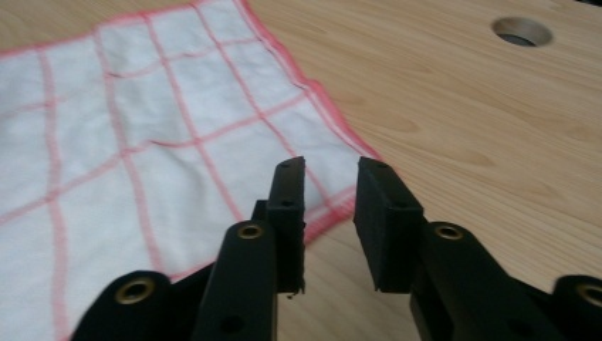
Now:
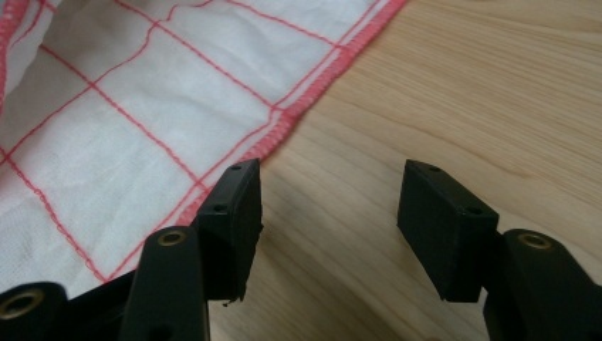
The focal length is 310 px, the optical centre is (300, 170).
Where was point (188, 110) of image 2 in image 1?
[160, 217]
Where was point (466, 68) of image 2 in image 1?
hidden
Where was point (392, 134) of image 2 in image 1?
[325, 247]
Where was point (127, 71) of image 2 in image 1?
[111, 177]
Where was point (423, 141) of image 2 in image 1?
[348, 254]
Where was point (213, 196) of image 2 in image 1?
on the gripper
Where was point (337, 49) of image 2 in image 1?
hidden
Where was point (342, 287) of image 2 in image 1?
out of view
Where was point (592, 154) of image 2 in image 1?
hidden
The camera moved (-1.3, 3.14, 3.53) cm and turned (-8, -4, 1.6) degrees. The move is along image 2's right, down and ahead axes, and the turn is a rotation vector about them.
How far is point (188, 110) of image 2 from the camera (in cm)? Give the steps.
Same point in image 1: (160, 217)
Lens distortion: small
Corrected for the turn = (160, 217) rotated by (8, 4, -1.6) degrees = (187, 176)
Shift in y = 176 - 110 = 66 px
Pixels from centre = 176 - 170 = 6 px
Depth = (focal length * move down - pixels from centre * move ahead) / shift = (310 * 3.14 - 6 * 3.53) / 66 = (973.4 - 21.18) / 66 = 952.22 / 66 = 14.4 cm
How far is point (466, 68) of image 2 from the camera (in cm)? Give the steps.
Same point in image 1: hidden, so can't triangulate
Depth by eye ~ 13.9 cm
